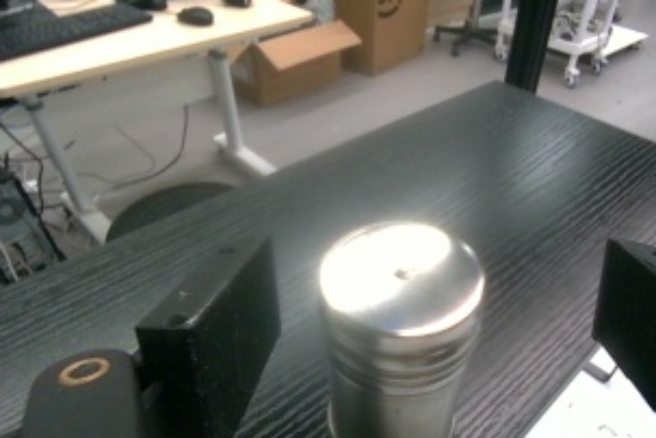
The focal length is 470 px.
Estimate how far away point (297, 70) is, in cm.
225.0
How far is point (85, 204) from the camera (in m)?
1.45
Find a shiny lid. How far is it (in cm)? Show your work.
Location: (401, 276)
Edges: (321, 280), (483, 280)
Size in the image = 483 - 321 = 162 px
True size ≈ 3.7 cm
Depth = focal length × true size / size in the image = 470 × 3.7 / 162 = 10.7 cm
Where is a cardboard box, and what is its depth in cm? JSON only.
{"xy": [384, 14], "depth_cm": 240.7}
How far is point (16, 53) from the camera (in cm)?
100.3
